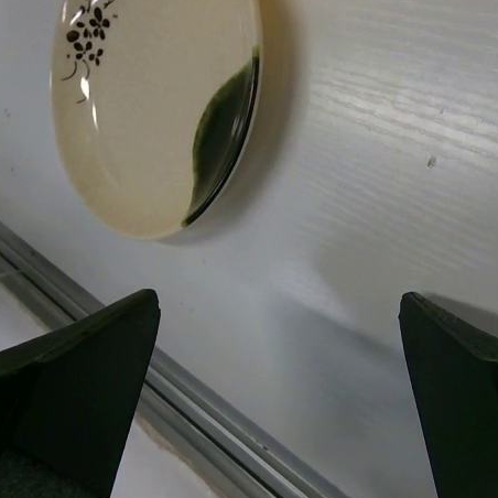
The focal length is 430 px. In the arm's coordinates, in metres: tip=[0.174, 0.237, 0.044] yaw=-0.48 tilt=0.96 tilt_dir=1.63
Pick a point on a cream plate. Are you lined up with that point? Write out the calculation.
Cream plate: at (155, 62)
Where the gripper would land if lowered vertically: (322, 289)
Error right in the image ≈ -0.095 m
Error up in the image ≈ 0.104 m
Image right, in the arm's axes = (cos(yaw), sin(yaw)) = (cos(-0.48), sin(-0.48)) = (0.887, -0.462)
Image up, in the arm's axes = (-sin(yaw), cos(yaw)) = (0.462, 0.887)
Move = error right × image right + error up × image up = -0.095 × (0.887, -0.462) + 0.104 × (0.462, 0.887) = (-0.036, 0.136) m
New position = tip + move = (0.174, 0.237) + (-0.036, 0.136) = (0.138, 0.373) m
Length of the move = √((-0.036)² + 0.136²) = 0.141 m
Lined up (within 0.02 m)? 0.141 ≥ 0.02, so no
